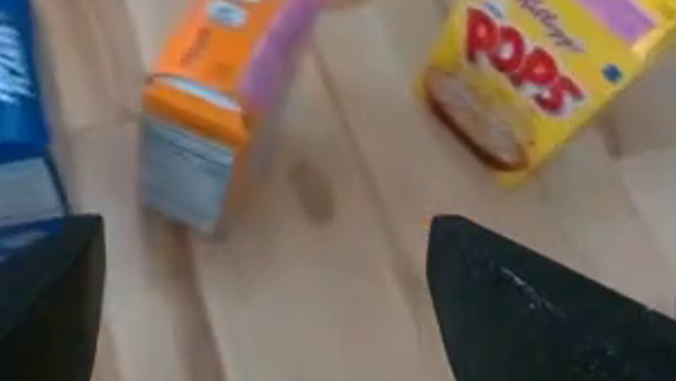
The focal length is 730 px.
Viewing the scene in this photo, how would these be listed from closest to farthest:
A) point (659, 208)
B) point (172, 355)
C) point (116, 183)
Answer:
point (172, 355), point (116, 183), point (659, 208)

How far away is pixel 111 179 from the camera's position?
0.344m

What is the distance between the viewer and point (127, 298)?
0.325 meters

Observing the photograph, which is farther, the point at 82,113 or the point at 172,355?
the point at 82,113

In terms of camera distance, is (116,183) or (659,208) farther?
(659,208)

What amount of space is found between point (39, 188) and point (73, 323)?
16.8cm

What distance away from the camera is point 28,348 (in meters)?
0.071

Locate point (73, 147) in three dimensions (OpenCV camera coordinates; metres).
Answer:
(-0.131, -0.021, 0.346)

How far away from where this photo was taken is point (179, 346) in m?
0.323

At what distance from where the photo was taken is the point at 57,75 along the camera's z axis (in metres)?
0.358

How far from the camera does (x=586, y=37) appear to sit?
29.0 cm

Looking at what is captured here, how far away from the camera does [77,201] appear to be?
0.336 meters

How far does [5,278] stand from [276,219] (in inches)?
10.92

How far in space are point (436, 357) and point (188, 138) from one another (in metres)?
0.163

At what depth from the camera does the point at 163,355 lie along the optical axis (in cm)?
31.9

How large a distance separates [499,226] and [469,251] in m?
0.288

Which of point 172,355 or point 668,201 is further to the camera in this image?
point 668,201

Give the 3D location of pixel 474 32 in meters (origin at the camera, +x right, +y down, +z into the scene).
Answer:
(0.059, -0.070, 0.333)

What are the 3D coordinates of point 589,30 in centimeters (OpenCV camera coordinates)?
(9.2, -6.0, 28.8)

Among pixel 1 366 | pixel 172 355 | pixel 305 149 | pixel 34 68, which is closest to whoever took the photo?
pixel 1 366

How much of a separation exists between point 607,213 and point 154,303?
0.229 meters

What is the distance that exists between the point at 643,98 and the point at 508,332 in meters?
0.374

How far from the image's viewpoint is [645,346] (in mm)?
74
